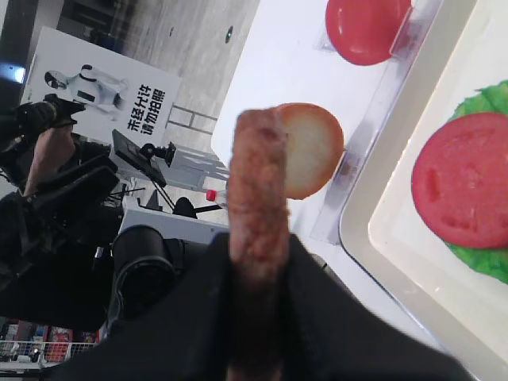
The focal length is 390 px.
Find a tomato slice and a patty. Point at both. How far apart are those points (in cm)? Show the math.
Tomato slice: pixel (464, 178), depth ≈ 23.4 cm
Patty: pixel (258, 199), depth ≈ 9.4 cm
Offset in the image plane ≈ 12.5 cm
Depth offset = 23.4 - 9.4 = 14.0 cm
Distance = √(offset in the image plane² + depth offset²) = √(12.5² + 14.0²) = 18.8 cm
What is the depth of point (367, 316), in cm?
7.3
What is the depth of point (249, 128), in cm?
10.6
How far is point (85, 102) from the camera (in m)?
2.75
